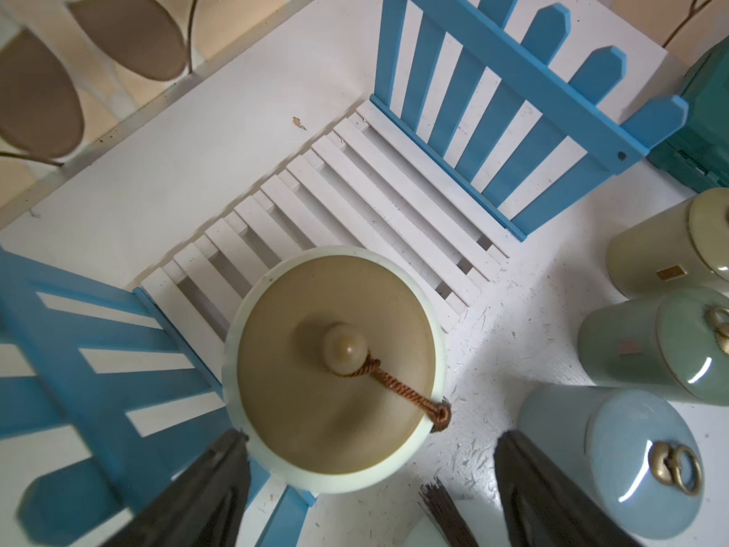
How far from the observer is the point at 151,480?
0.396 feet

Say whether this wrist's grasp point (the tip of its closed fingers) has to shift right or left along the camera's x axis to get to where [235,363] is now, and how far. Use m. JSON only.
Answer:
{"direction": "left", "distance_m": 0.064}

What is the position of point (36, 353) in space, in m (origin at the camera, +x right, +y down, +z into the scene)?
(-0.126, 0.029, 0.122)

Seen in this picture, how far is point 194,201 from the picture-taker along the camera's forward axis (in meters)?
0.296

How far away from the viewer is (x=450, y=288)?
0.912ft

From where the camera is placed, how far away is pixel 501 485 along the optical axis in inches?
3.48

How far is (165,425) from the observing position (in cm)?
24.6

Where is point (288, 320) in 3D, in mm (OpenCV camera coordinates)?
(-36, 21, 146)

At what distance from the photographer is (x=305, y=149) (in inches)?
12.60

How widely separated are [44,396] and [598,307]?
1.305 feet

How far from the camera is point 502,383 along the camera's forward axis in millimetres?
274

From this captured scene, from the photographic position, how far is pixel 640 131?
6.64 inches

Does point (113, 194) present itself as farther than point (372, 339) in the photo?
Yes

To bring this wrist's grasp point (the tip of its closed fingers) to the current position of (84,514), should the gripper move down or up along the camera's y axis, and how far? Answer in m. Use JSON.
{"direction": "down", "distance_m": 0.021}

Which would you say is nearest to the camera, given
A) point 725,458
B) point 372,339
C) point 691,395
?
point 372,339

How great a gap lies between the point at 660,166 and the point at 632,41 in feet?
0.621

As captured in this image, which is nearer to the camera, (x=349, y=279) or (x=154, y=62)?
(x=349, y=279)

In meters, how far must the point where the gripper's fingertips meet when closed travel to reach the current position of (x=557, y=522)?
0.049

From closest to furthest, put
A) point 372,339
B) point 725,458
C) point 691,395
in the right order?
point 372,339 < point 691,395 < point 725,458

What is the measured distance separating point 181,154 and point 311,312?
0.258 m

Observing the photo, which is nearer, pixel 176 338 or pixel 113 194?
pixel 176 338

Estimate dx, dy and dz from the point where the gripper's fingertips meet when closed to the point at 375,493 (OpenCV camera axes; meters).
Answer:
(0.005, 0.115, 0.149)

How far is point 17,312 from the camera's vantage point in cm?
12.8

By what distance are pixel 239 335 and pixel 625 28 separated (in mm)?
605

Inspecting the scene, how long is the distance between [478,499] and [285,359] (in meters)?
0.217

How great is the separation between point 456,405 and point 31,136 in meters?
0.442

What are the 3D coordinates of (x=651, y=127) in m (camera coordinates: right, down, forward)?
(0.161, -0.076, 0.164)
